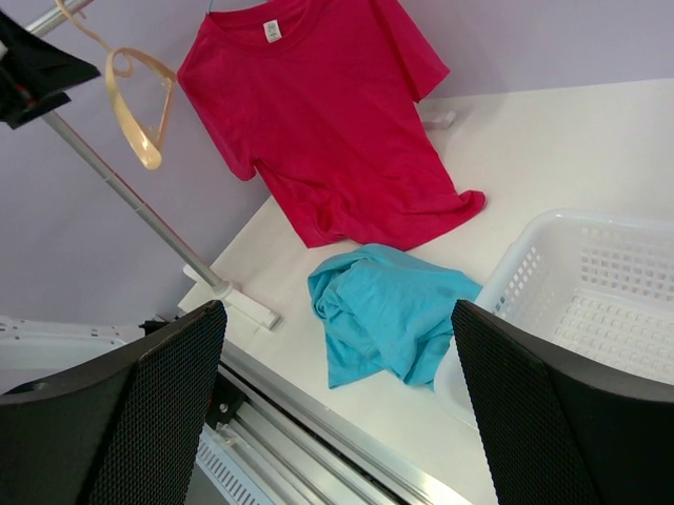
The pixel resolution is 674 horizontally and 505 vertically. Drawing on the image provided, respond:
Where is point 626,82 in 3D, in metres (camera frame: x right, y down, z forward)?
(0.475, -0.291, 0.680)

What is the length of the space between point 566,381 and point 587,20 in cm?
77.5

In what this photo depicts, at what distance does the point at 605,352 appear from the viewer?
0.439 meters

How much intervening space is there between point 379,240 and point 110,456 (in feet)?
2.098

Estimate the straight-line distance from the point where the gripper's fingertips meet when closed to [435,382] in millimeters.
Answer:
288

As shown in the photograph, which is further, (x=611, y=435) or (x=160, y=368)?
(x=160, y=368)

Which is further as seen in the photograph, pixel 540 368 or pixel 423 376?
pixel 423 376

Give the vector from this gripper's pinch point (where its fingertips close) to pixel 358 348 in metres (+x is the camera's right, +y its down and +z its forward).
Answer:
(0.025, 0.106, 0.416)

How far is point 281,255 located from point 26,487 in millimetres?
793

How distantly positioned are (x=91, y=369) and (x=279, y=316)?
638mm

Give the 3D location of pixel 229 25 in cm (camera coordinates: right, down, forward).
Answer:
(-19.2, -39.6, 69.8)

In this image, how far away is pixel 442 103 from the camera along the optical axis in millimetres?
921

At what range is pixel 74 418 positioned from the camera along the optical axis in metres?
0.067

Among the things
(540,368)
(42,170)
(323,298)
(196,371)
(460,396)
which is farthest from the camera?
(42,170)

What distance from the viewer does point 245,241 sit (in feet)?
3.130

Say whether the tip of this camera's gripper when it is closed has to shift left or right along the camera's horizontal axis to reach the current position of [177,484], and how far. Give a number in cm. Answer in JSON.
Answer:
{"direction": "left", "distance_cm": 4.2}

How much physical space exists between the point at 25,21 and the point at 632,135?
996mm

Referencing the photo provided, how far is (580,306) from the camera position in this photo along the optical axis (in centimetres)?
48.3

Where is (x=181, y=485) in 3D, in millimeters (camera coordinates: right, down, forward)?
(-43, 62, 110)

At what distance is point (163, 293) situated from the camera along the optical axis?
943mm

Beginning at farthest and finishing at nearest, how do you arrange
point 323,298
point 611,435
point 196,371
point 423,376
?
point 323,298, point 423,376, point 196,371, point 611,435

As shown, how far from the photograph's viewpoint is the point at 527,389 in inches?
3.60

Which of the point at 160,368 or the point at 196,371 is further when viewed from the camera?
the point at 196,371

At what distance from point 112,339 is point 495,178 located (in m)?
0.646

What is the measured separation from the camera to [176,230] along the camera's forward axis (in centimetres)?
93.1

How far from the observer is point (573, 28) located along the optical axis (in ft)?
2.183

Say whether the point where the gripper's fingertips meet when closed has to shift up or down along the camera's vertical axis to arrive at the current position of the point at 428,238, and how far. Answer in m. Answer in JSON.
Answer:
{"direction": "up", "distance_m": 0.050}
